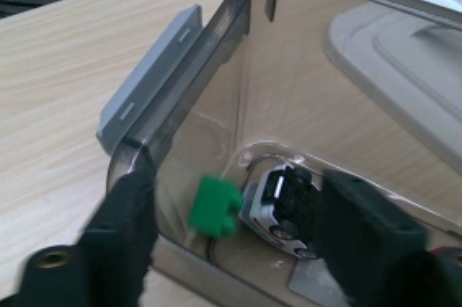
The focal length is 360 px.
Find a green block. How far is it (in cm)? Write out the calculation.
Location: (216, 206)
Opposite edges: (207, 236), (226, 180)
Apparent size = √((226 - 207)² + (236 - 180)²) = 59 px
True size ≈ 3.4 cm
Depth = focal length · true size / apparent size = 360 · 3.4 / 59 = 20.7 cm
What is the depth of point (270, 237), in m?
0.222
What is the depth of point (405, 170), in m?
0.274
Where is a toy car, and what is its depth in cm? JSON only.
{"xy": [281, 206], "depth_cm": 20.2}
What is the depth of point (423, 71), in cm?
30.7
